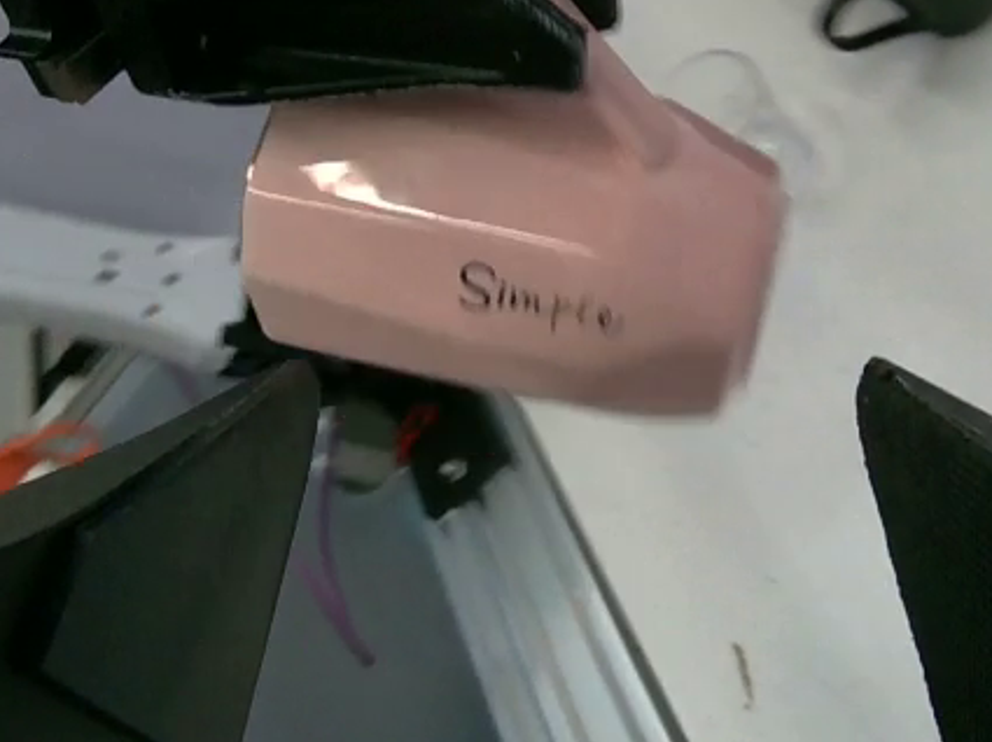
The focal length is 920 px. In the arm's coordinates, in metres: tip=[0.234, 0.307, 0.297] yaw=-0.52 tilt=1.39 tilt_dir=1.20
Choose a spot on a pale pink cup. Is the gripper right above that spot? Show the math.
Pale pink cup: at (556, 246)
Spot straight below the gripper: (715, 410)
Error right in the picture ~ -0.011 m
Error up in the picture ~ 0.025 m
Picture right, in the arm's axes = (cos(yaw), sin(yaw)) = (cos(-0.52), sin(-0.52)) = (0.868, -0.497)
Picture up, in the arm's axes = (-sin(yaw), cos(yaw)) = (0.497, 0.868)
Move = error right * picture right + error up * picture up = -0.011 * (0.868, -0.497) + 0.025 * (0.497, 0.868) = (0.003, 0.027) m
Goal = tip + move = (0.234, 0.307) + (0.003, 0.027) = (0.237, 0.334) m
Length of the move = sqrt(0.003**2 + 0.027**2) = 0.027 m
Lined up (within 0.02 m)? 0.027 >= 0.02, so no
